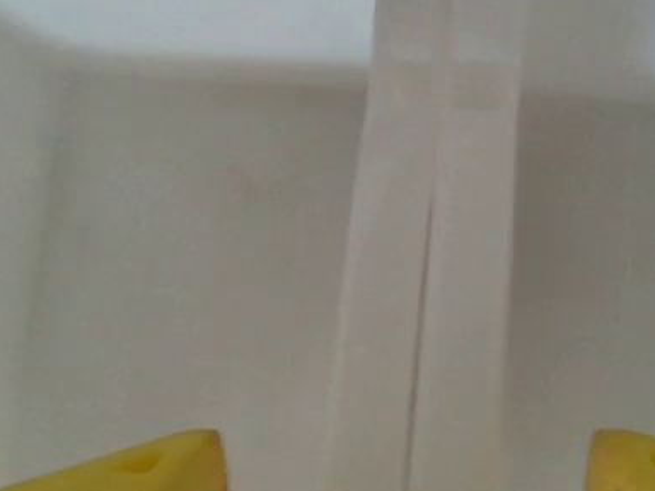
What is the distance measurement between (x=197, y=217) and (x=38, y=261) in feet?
0.15

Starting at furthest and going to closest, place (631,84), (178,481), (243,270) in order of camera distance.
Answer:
(243,270) → (631,84) → (178,481)

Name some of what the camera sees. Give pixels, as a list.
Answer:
- divider wall (418, 220)

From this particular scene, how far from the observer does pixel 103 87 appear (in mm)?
193

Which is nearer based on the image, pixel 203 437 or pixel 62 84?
pixel 203 437

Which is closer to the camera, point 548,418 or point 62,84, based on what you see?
point 548,418

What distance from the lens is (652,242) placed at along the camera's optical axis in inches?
6.01

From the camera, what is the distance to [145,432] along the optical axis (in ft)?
0.58

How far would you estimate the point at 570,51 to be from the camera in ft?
0.47

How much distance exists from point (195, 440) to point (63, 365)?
109mm

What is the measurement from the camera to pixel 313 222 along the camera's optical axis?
17.4 centimetres

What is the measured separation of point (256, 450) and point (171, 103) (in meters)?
0.09

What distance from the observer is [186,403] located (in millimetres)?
176

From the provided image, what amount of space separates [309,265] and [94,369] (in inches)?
2.45

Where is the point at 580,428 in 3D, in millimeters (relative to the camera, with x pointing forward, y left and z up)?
(153, -59, -43)

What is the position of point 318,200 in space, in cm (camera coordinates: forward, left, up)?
(17.4, 0.2, 1.2)

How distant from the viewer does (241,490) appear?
6.75 inches

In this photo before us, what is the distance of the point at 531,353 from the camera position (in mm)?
157
